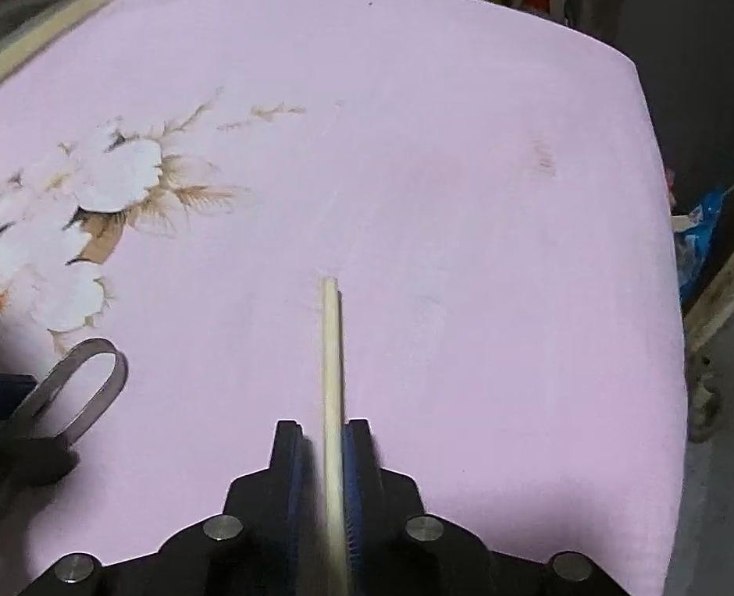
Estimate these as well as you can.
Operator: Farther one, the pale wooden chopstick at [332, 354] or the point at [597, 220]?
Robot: The point at [597, 220]
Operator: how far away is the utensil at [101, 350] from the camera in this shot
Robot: 149 mm
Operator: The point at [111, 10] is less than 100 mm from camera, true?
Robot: No
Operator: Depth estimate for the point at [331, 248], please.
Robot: 174 mm
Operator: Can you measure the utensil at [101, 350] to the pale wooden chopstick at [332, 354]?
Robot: 82 mm
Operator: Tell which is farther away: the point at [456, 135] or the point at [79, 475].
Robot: The point at [456, 135]
